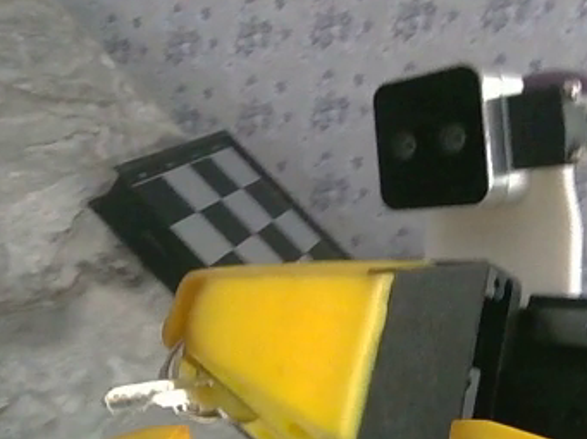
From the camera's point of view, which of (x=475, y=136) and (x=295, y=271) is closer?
(x=295, y=271)

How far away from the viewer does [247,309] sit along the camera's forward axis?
0.12 meters

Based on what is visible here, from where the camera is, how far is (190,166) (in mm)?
554

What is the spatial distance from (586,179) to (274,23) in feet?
1.06

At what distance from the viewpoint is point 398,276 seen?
120 millimetres

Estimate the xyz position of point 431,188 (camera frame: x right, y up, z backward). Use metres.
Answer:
(0.036, 0.008, -0.176)

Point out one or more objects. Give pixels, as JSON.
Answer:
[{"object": "key", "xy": [142, 395]}]

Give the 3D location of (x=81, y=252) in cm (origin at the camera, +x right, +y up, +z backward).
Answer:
(-14.5, -2.2, -46.4)

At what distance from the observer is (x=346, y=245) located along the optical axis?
2.221 ft

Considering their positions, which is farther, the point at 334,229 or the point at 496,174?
the point at 334,229

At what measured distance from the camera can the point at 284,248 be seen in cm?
56.2

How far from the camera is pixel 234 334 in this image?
0.11 meters

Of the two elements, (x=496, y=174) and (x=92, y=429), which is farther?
(x=92, y=429)

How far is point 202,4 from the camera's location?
684mm

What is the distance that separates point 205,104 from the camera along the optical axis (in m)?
0.70

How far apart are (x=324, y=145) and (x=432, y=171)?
0.49 meters

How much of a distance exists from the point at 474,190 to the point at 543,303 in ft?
0.11

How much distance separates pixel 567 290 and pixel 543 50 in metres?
0.45
